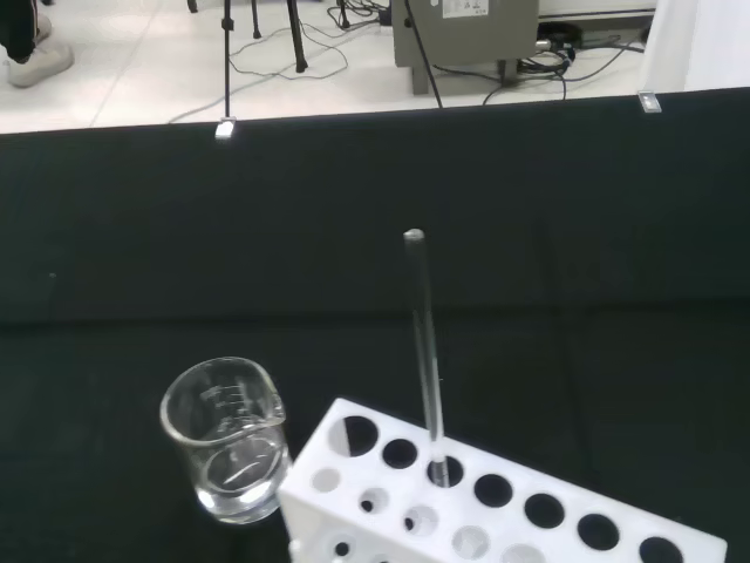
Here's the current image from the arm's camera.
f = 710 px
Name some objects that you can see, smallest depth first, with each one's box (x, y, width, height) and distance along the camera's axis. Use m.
1. white test tube rack: [278, 399, 449, 164], 0.399 m
2. glass beaker: [161, 358, 128, 166], 0.497 m
3. metal clip: [638, 90, 24, 24], 0.832 m
4. metal clip: [216, 117, 21, 24], 0.865 m
5. gray metal box: [393, 0, 146, 73], 2.237 m
6. black cable: [518, 52, 56, 23], 2.532 m
7. beige shoe: [8, 45, 66, 43], 2.676 m
8. beige shoe: [35, 13, 18, 32], 2.912 m

